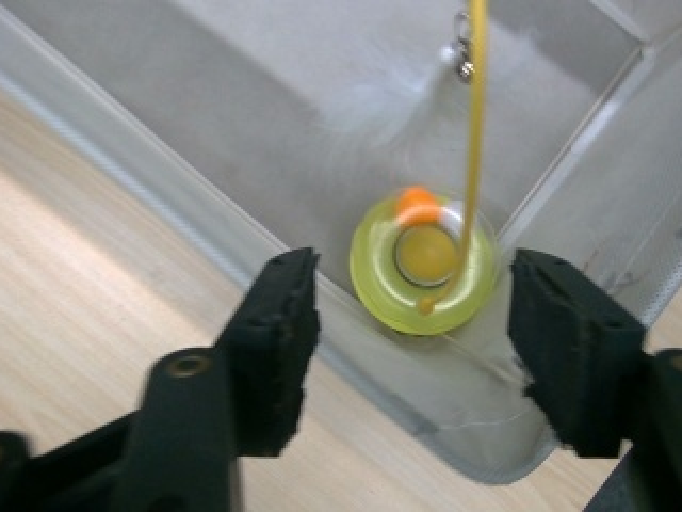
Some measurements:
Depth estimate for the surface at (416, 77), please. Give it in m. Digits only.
0.32
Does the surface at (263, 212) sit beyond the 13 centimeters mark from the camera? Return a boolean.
true
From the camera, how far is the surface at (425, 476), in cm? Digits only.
32
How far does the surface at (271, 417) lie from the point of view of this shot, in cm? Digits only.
8
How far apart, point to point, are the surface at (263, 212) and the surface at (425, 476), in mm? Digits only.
215
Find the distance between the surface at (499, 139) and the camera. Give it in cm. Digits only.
31
